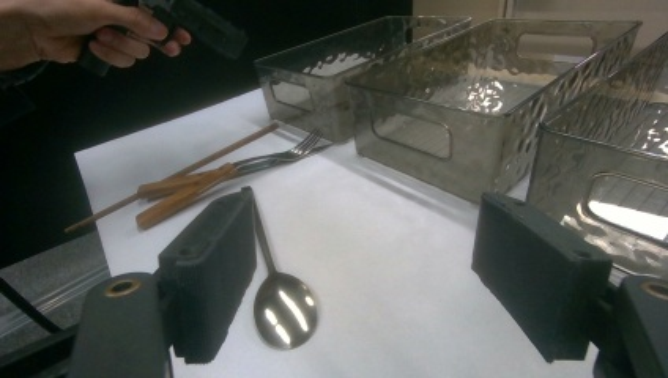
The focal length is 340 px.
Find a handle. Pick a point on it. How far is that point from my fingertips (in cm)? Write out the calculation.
Where the fingertips would meet: pixel (360, 209), depth ≈ 11.2 cm
Handle: pixel (186, 196), depth ≈ 31.5 cm
Ahead = object depth − fingertip depth = 31.5 − 11.2 = 20.3 cm
Right of the fingertips ≈ -14.4 cm
Down from the fingertips ≈ 0.0 cm
Straight-line distance = √(ahead² + right² + down²) = √(20.3² + (-14.4)² + 0.0²) = 24.9 cm
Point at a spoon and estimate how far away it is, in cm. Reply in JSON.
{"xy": [284, 311], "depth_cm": 21.2}
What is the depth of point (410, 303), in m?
0.20
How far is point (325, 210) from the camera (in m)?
0.29
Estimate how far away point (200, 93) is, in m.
1.11
